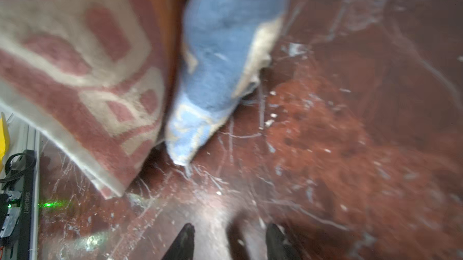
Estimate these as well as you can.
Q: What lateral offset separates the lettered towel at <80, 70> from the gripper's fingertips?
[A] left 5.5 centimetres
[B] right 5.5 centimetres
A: [A] left 5.5 centimetres
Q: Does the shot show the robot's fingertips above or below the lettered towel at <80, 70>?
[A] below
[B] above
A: [A] below
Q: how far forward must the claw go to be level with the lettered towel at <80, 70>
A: 0.9 centimetres
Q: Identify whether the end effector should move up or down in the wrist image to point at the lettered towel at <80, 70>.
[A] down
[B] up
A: [B] up
